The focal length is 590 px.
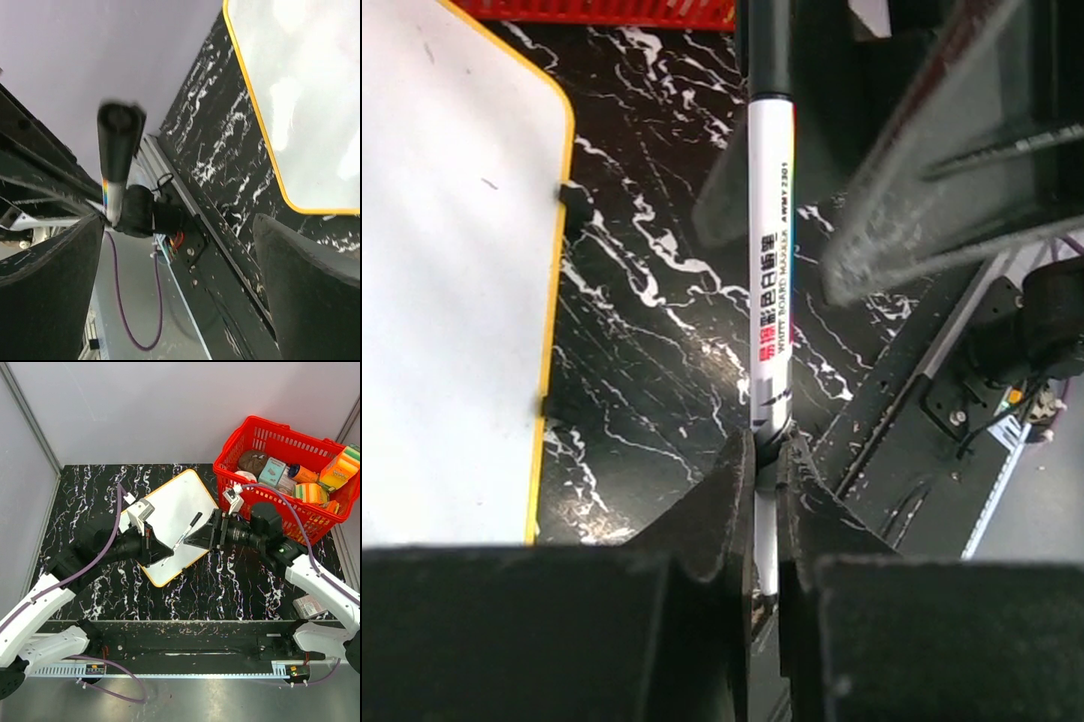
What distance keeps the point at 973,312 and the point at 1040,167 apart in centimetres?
46.1

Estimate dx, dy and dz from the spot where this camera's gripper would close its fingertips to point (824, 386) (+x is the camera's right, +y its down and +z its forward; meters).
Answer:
(0.076, 0.000, 0.344)

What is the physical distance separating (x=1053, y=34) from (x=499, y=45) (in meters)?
0.365

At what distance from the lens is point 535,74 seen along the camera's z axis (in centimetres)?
41.6

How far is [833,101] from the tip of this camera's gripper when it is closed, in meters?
0.137

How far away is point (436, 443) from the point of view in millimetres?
324

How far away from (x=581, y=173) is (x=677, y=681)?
18.52 inches

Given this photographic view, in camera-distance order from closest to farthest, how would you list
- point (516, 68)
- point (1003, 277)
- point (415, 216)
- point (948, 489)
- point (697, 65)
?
point (415, 216)
point (516, 68)
point (948, 489)
point (697, 65)
point (1003, 277)

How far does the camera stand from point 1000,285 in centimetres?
59.7

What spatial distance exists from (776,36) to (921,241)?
0.190 ft

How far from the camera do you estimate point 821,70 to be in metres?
0.209

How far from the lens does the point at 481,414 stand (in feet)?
1.141

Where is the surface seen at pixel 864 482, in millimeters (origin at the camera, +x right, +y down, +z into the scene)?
(118, 100, 477)

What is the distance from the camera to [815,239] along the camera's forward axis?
1.753 feet

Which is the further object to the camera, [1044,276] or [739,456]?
[1044,276]

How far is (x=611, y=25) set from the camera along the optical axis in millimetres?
518

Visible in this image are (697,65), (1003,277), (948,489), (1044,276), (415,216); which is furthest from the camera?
(1003,277)

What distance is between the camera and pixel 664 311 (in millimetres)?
459

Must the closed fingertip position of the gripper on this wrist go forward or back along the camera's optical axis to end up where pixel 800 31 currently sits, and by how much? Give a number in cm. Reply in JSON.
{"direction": "forward", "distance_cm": 5.3}

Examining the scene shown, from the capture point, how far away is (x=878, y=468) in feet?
1.592

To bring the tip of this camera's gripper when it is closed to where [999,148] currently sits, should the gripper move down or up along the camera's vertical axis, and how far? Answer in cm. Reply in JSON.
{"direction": "up", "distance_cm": 7.3}

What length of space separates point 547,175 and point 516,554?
417mm

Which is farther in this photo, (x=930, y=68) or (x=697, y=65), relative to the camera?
(x=697, y=65)

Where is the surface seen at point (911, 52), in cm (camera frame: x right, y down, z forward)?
(6.2, -10.2, 18.8)

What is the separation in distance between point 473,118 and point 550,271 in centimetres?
10.2

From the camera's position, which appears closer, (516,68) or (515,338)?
(515,338)

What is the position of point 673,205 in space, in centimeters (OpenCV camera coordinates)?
(-4.1, -12.8, 48.9)
